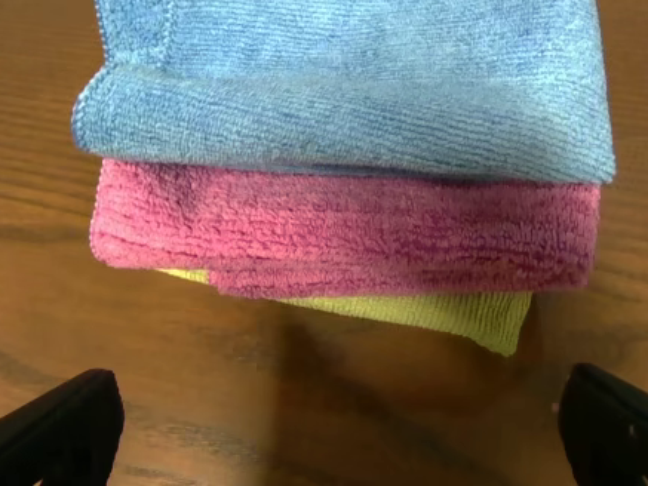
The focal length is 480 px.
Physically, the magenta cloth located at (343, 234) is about 152 mm in length.
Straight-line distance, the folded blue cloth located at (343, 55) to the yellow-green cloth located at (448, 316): 93 mm.
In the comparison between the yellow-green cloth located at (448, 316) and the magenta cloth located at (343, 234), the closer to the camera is the magenta cloth.
